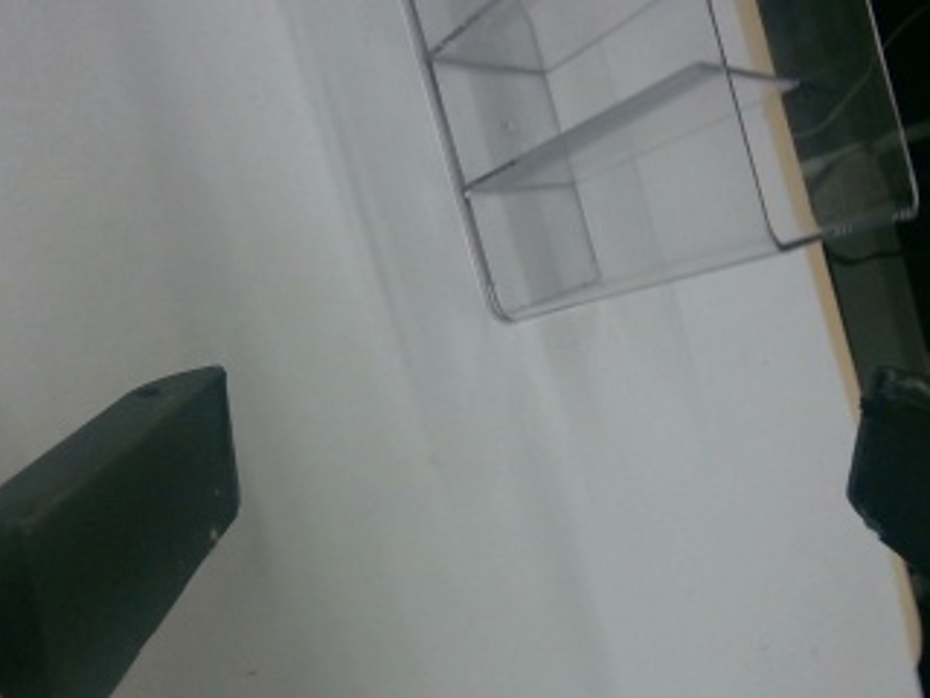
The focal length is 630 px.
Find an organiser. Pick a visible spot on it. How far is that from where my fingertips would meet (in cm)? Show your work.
Where the fingertips would meet: at (531, 385), depth ≈ 11.2 cm
Organiser: at (672, 129), depth ≈ 13.9 cm
Forward = object depth − fingertip depth = 13.9 − 11.2 = 2.7 cm
Right of the fingertips ≈ 3.3 cm
Down from the fingertips ≈ -5.5 cm
Straight-line distance = √(forward² + right² + down²) = √(2.7² + 3.3² + (-5.5)²) = 7.0 cm
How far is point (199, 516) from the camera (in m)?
0.081
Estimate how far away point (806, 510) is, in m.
0.314
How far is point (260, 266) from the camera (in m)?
0.147
